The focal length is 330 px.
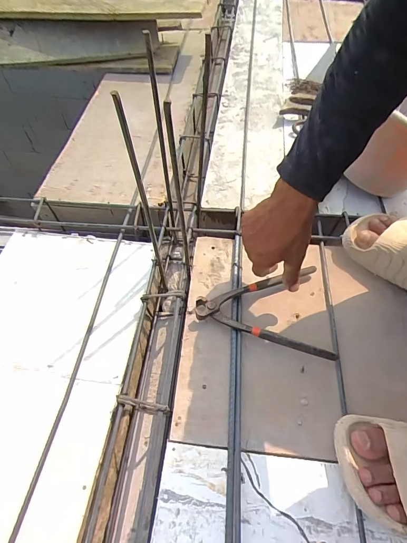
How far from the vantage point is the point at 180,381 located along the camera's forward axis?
474 mm

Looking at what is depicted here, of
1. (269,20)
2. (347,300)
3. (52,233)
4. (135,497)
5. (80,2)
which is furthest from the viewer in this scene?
(269,20)

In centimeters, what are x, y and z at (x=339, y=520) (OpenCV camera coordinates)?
(16.1, 29.3, 38.6)

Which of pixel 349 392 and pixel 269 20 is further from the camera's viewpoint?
pixel 269 20

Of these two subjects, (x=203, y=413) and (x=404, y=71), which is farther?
(x=203, y=413)

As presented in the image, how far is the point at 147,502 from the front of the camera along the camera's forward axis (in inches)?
18.88

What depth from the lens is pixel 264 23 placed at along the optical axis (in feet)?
3.866

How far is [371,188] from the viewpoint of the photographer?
0.641 m

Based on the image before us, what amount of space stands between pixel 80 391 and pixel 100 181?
47.4 cm

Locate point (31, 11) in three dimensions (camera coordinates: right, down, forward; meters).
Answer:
(-0.544, -0.822, 1.033)

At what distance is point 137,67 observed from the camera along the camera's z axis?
3.376 feet

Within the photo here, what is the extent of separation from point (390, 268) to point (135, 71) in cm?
95.6

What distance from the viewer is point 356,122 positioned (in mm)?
344

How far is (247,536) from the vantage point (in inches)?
14.75

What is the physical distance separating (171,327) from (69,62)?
3.187 feet

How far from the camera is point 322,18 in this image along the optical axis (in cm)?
116.1

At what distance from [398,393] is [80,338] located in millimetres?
485

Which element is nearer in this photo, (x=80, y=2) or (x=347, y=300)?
(x=347, y=300)

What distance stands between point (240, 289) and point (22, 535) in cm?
41.9

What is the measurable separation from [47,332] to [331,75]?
20.99 inches

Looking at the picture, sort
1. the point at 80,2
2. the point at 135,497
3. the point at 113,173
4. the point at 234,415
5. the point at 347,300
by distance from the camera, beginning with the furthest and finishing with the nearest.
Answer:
1. the point at 80,2
2. the point at 113,173
3. the point at 347,300
4. the point at 135,497
5. the point at 234,415

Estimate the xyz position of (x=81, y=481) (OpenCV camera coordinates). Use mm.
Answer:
(-155, 267, 417)

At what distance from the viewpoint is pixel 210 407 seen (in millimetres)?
456
